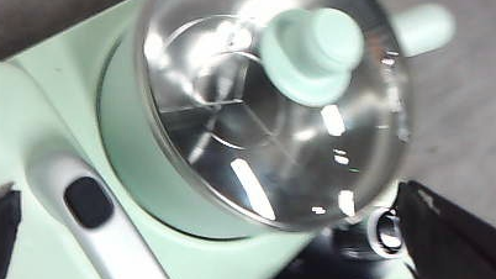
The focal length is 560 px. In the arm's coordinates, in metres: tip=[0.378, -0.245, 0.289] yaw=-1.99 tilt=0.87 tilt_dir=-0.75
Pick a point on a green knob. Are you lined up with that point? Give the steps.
Green knob: pixel (311, 54)
Spot straight below the gripper: (102, 267)
Error right in the picture ≈ 0.074 m
Error up in the picture ≈ 0.084 m
Picture right, in the arm's axes = (cos(yaw), sin(yaw)) = (cos(-1.99), sin(-1.99)) = (-0.407, -0.913)
Picture up, in the arm's axes = (-sin(yaw), cos(yaw)) = (0.913, -0.407)
Move = error right · picture right + error up · picture up = 0.074 · (-0.407, -0.913) + 0.084 · (0.913, -0.407) = (0.047, -0.102) m
New position = tip + move = (0.378, -0.245) + (0.047, -0.102) = (0.425, -0.347) m
Distance to move = √(0.047² + (-0.102)²) = 0.112 m
Lined up (within 0.02 m)? 0.112 ≥ 0.02, so no
